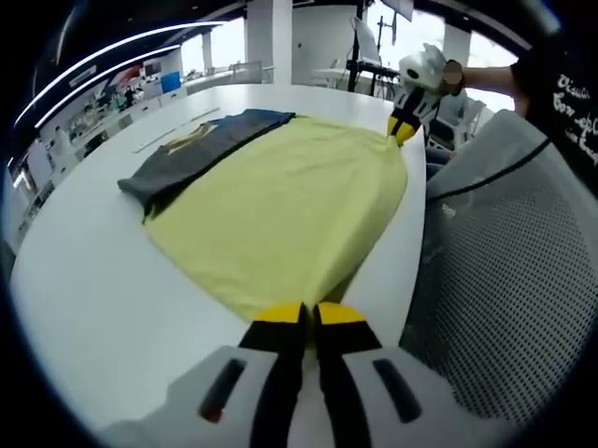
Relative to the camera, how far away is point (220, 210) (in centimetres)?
19.1

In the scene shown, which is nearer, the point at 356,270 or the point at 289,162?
the point at 356,270

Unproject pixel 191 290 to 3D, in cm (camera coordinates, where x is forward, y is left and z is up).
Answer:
(13.3, 9.4, -5.7)

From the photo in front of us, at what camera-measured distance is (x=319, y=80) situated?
2614 mm

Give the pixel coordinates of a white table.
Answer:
[93,280]

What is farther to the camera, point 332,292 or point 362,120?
point 362,120

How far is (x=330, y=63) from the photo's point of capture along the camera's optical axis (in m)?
3.76

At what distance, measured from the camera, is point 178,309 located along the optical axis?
120mm

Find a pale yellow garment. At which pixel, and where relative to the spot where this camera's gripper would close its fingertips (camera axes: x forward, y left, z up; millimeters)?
(290, 201), offset (79, 15, 70)

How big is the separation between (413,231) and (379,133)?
248 millimetres

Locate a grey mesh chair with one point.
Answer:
[509, 280]

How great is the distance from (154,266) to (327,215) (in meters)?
0.18

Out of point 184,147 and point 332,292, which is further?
point 184,147

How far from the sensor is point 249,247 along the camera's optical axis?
0.533 ft

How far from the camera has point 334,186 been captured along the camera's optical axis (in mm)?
224

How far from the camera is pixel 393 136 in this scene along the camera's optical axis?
0.30 meters

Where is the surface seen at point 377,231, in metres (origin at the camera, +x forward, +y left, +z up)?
(0.180, -0.067, -0.011)

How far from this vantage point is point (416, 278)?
148 mm

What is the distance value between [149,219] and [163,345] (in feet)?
0.48

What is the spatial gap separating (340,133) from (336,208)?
20.1cm
